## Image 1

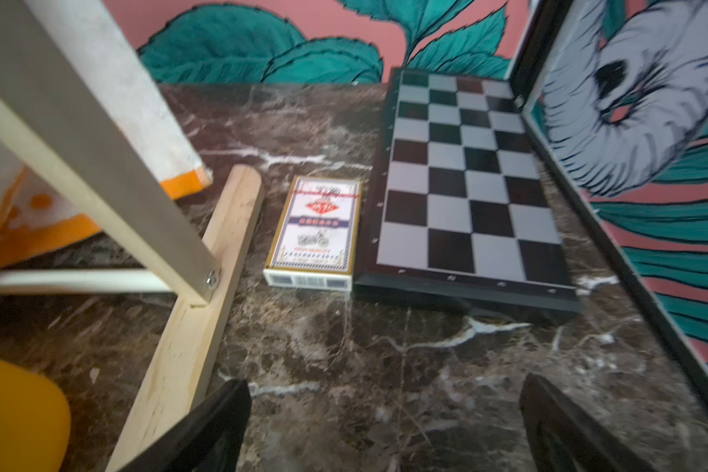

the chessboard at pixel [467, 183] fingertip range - 17.1 centimeters
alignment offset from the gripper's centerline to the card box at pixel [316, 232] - Left: 4.9 centimeters and up: 0.2 centimeters
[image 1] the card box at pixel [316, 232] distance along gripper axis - 11.5 centimeters
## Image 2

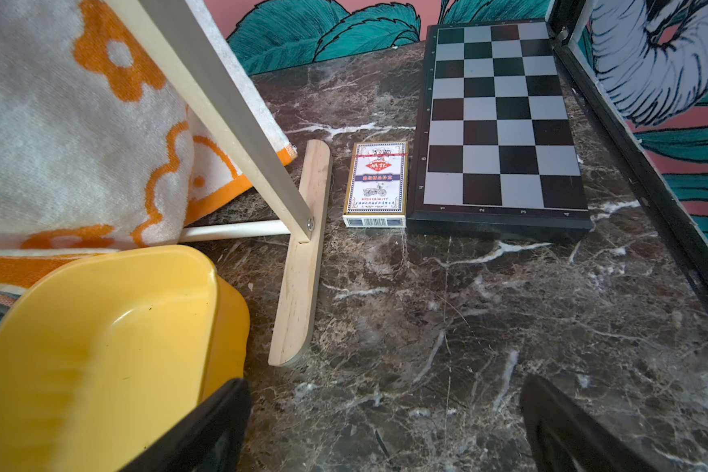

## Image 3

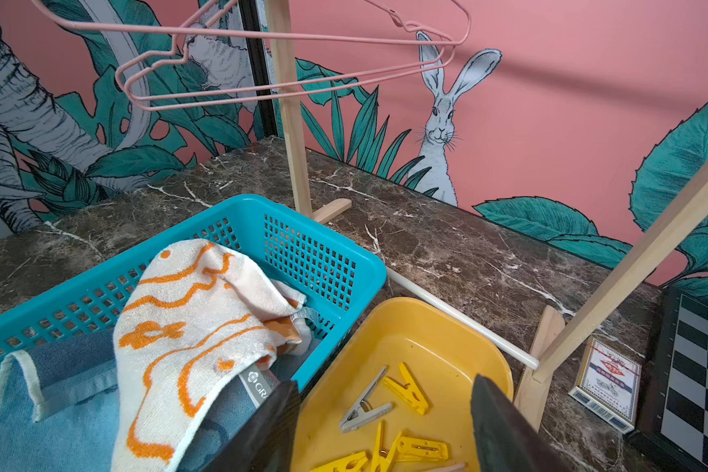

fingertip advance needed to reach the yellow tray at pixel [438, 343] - 19.0 centimeters
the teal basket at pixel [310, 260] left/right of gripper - Left
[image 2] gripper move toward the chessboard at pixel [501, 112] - Right: 11.7 centimeters, up: 7.0 centimeters and forward: 23.1 centimeters
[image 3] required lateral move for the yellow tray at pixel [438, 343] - Right
